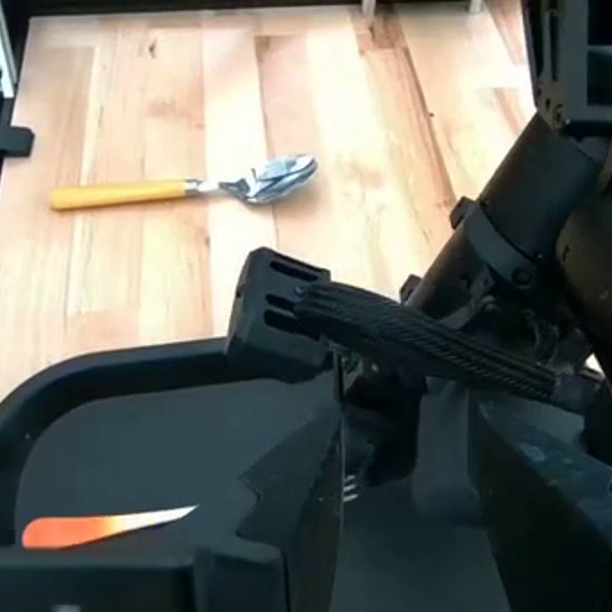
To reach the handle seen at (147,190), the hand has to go left.
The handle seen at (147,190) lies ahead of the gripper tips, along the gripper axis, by 330 mm.
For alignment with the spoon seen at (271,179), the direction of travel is left.
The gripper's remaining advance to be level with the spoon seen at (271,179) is 340 mm.
